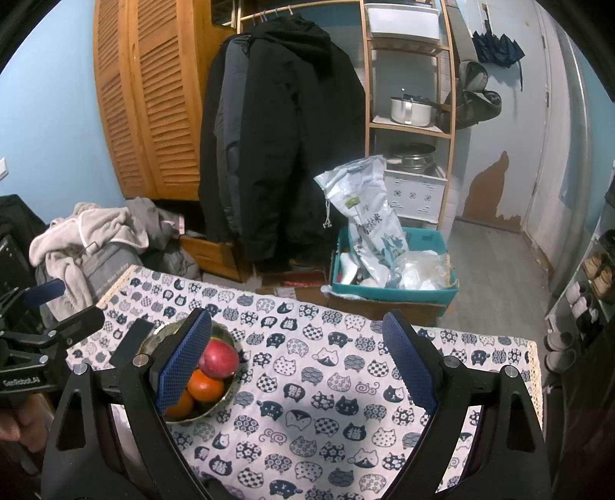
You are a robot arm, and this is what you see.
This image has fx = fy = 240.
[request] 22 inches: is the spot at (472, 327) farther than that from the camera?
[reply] Yes
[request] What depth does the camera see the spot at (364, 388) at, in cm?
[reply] 36.2 centimeters
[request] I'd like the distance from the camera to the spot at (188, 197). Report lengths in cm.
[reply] 88.3 centimeters
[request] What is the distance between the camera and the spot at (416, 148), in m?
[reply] 0.775 meters
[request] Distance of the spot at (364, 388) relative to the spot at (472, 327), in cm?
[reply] 75.9 centimeters
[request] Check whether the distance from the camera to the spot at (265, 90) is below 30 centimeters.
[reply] No
